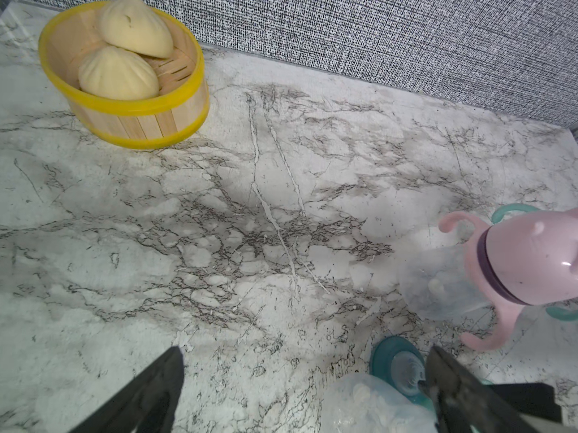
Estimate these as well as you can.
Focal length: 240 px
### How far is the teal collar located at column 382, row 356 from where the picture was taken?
25.4 cm from the camera.

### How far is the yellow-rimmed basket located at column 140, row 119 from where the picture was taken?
26.8 cm from the camera.

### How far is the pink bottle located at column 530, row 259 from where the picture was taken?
16.6 cm from the camera.

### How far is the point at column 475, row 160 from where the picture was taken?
42.9 cm from the camera.

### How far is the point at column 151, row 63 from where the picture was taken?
30.2 cm from the camera.

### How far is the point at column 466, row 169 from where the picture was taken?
41.5 cm from the camera.

